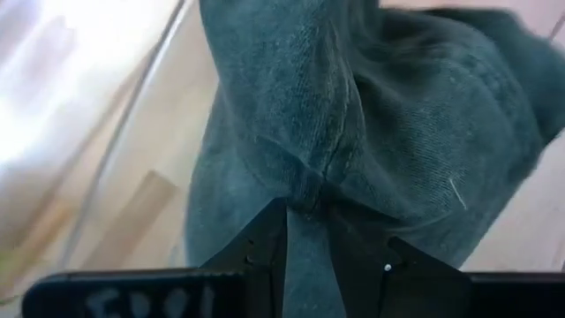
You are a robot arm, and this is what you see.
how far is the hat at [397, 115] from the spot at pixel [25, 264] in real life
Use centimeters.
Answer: ~23.9cm
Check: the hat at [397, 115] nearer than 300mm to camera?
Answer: Yes
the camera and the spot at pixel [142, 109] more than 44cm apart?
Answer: No
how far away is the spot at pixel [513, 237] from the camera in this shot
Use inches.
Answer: ~7.0in
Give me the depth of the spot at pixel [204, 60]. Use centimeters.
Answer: ~18.9cm
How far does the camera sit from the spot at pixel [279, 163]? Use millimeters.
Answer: ~102mm
